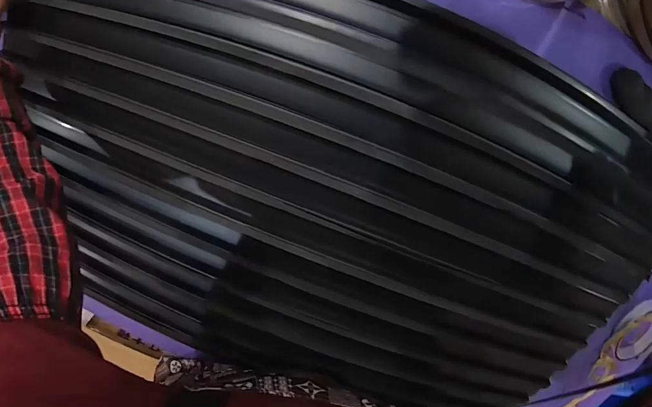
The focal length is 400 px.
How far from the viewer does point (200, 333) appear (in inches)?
18.47

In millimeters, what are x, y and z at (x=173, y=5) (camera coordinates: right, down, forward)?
(-123, -168, 287)

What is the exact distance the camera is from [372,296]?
0.39 m

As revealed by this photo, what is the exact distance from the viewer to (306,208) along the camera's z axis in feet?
1.18

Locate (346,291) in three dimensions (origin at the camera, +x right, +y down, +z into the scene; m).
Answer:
(0.023, 0.088, 0.394)

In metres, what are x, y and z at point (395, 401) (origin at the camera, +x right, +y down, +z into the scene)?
(0.101, 0.248, 0.456)

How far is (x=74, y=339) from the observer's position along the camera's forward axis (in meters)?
0.21

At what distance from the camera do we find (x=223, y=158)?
0.35 meters

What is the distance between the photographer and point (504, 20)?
278 millimetres

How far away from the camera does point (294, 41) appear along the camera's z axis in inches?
11.63

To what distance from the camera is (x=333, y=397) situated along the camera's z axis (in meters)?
0.26

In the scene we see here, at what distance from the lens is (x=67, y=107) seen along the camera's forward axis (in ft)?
1.11
